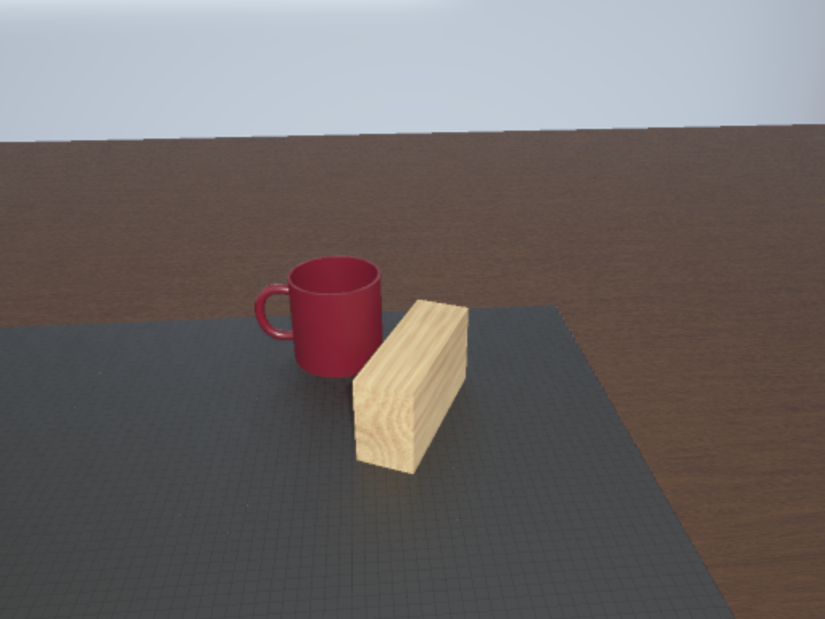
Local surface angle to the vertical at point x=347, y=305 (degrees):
0
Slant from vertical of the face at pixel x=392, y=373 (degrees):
90
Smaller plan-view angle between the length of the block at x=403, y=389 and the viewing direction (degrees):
21
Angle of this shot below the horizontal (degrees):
28
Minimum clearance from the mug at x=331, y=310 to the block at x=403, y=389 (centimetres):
4
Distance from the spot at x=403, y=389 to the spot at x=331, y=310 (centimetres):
15
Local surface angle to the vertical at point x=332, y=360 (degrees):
0
